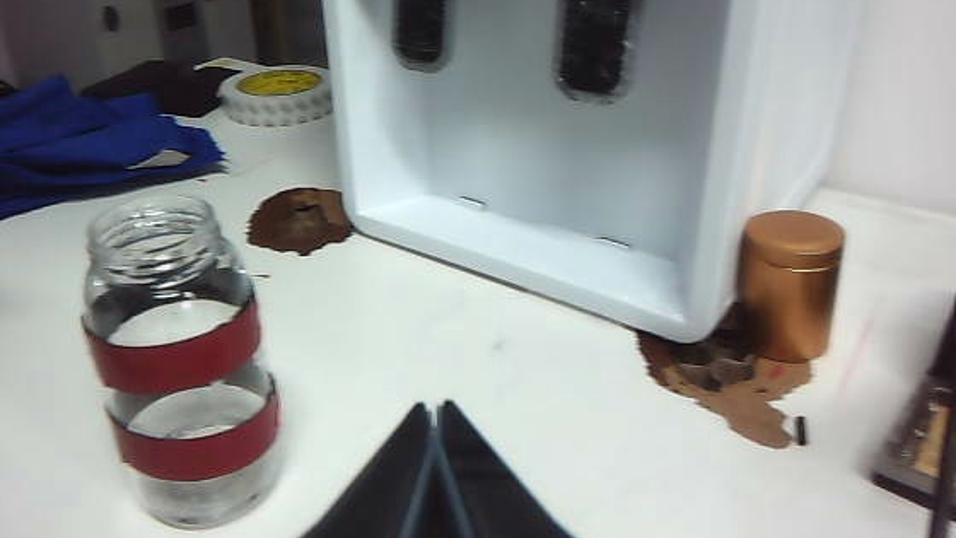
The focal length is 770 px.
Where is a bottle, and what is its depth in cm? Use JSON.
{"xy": [173, 332], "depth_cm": 27.9}
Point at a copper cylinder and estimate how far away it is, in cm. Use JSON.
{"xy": [791, 255], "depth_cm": 38.0}
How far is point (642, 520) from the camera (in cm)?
31.8
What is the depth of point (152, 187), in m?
0.63
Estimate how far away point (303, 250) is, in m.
0.53
